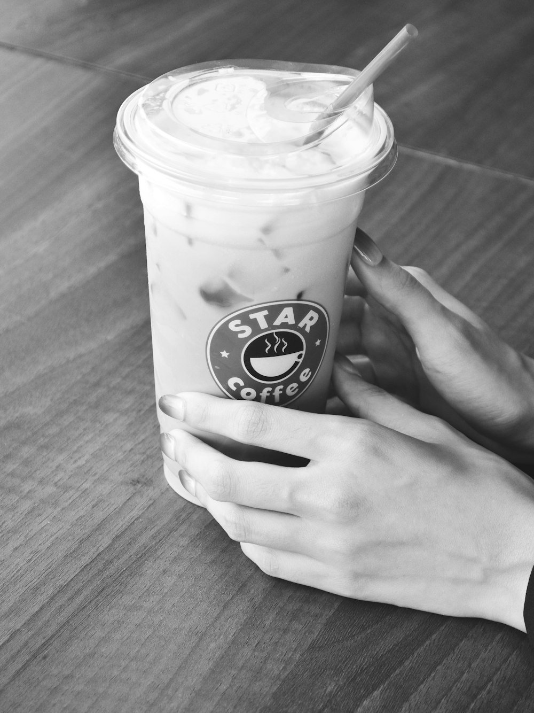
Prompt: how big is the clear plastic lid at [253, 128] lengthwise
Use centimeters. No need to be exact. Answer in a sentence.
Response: End to end, the clear plastic lid at [253, 128] spans about 10 centimetres.

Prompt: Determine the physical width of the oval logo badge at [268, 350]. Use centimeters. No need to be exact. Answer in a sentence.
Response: The real-world width of the oval logo badge at [268, 350] is close to 5 centimetres.

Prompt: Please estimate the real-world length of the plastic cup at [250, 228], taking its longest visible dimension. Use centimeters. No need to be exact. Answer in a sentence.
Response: Measured along its longest side, the plastic cup at [250, 228] is about 16 centimetres.

